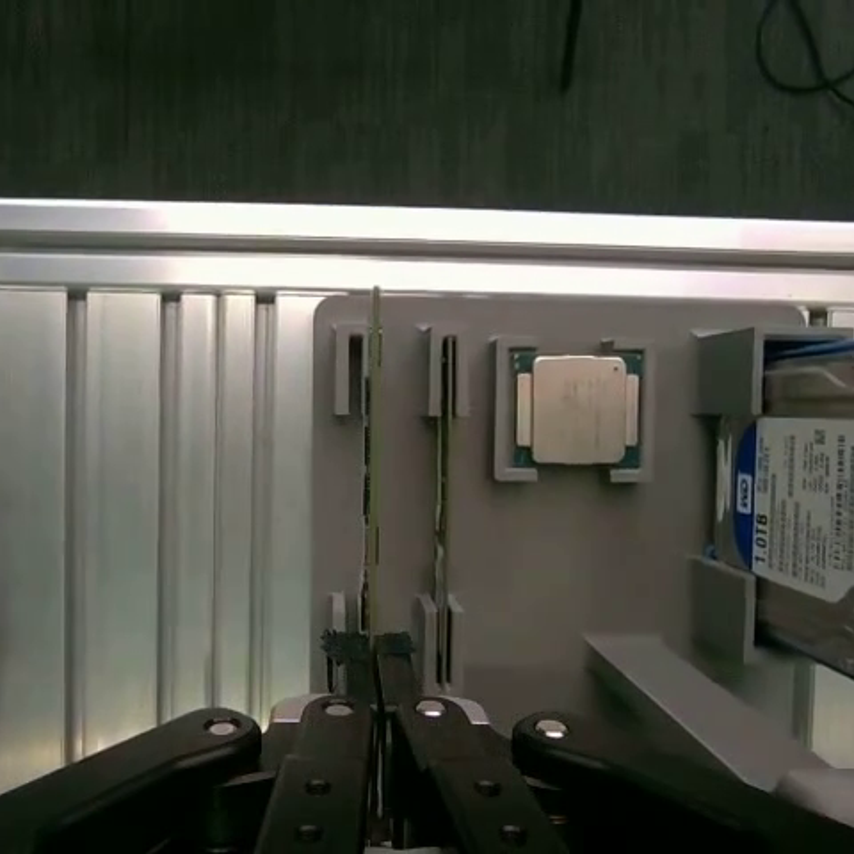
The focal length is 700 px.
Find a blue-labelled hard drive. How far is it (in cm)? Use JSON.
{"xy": [838, 516], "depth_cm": 22.0}
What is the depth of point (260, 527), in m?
0.300
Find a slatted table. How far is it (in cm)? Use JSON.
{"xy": [128, 497], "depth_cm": 29.7}
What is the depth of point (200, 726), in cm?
10.0
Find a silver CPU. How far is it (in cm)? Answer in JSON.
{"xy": [577, 410], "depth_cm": 27.8}
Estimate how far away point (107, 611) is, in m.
0.299
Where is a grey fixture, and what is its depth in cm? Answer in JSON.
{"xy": [554, 589], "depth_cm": 29.4}
